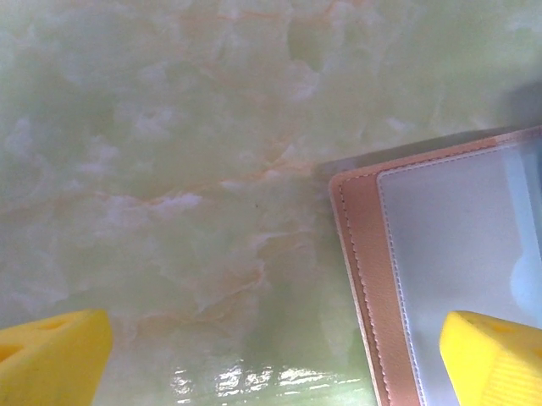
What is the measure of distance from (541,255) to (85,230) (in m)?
0.165

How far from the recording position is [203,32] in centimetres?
12.2

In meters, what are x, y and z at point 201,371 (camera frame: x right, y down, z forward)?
(-0.025, 0.062, 0.121)

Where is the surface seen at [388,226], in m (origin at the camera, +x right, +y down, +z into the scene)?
(0.042, 0.008, 0.120)

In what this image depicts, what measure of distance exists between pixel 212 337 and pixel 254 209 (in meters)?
0.049

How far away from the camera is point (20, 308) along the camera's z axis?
12.3 centimetres

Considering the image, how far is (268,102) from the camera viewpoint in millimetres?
121

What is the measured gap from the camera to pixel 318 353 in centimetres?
12.0

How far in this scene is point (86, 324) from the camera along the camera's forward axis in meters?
0.082

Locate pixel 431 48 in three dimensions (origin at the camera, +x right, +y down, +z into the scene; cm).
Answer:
(5.9, -5.6, 12.0)

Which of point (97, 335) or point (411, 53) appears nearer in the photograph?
point (97, 335)

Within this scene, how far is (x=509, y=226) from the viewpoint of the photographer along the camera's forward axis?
0.387ft

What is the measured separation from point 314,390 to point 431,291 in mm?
56

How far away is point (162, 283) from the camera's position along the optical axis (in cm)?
12.2

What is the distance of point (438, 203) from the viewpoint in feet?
0.391

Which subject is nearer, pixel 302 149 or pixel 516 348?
pixel 516 348

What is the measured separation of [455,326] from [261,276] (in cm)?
6.3

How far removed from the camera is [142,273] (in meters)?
0.122

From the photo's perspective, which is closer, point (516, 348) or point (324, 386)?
point (516, 348)

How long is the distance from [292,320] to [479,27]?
127 mm

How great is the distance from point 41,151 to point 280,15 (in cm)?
10.2
